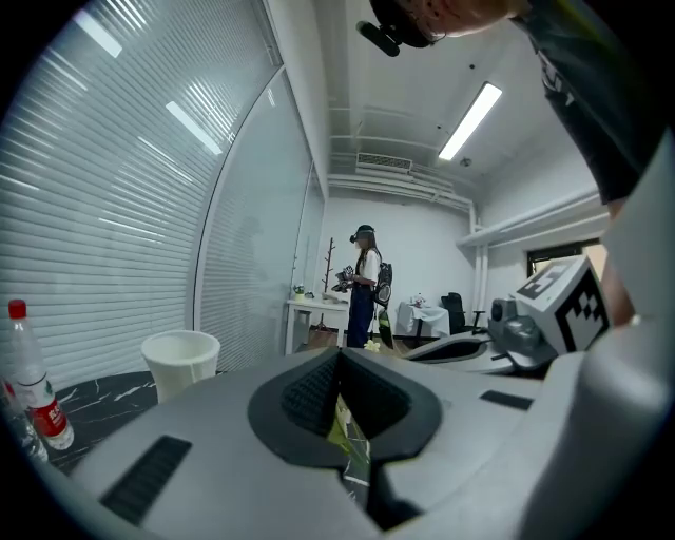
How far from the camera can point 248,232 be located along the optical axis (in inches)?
32.08

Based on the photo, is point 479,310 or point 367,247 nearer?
point 367,247

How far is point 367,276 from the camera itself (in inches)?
60.94

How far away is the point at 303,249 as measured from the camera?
191.8 centimetres

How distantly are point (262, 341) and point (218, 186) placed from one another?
1.063 meters

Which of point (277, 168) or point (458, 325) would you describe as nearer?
point (277, 168)

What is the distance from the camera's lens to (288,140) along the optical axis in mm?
1036

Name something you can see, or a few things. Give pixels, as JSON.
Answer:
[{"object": "vase", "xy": [181, 362]}]

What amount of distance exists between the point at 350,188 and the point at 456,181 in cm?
224.1

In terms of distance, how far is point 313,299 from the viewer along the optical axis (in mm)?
1775

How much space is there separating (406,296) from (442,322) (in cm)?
81.3

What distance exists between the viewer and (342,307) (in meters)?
1.534

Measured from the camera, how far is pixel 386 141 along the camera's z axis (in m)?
2.316

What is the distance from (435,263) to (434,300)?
0.747 metres

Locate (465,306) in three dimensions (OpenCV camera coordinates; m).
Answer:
(2.739, 0.782, 2.832)

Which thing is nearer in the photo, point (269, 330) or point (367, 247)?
point (269, 330)

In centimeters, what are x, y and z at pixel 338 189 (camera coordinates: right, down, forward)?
(0.8, -168.7, 311.5)

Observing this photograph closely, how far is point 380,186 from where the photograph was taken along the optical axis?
106.66 inches
